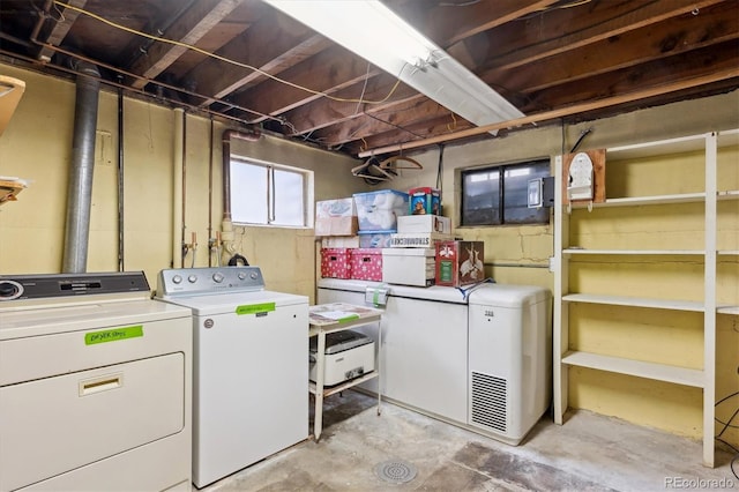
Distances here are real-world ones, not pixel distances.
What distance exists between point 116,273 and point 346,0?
6.09ft

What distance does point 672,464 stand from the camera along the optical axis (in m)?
2.24

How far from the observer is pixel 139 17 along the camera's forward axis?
6.28 feet

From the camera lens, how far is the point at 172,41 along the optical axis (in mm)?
1854

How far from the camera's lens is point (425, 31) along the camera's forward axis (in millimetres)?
1786

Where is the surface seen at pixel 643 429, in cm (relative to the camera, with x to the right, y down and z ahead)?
(196, 131, 268)

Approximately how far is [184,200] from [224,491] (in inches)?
73.7

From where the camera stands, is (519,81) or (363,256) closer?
(519,81)

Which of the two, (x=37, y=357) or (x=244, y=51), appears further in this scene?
(x=244, y=51)

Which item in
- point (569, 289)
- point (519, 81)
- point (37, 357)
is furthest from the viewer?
point (569, 289)

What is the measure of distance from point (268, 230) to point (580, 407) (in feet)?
9.62

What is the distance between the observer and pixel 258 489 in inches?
78.4

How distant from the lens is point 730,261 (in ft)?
8.00

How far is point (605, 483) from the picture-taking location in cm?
206

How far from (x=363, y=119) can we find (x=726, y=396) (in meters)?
3.22

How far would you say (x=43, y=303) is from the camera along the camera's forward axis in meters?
1.80

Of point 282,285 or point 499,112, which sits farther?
point 282,285

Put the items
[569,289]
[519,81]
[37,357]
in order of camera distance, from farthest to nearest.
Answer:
1. [569,289]
2. [519,81]
3. [37,357]

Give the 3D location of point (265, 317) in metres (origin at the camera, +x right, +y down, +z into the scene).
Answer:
(-0.61, 0.42, 2.21)

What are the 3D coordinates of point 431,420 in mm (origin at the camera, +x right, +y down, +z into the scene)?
(460, 1302, 2795)

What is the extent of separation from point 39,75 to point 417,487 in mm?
3130

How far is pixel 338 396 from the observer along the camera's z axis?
325cm

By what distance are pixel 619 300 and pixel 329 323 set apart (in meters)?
1.97
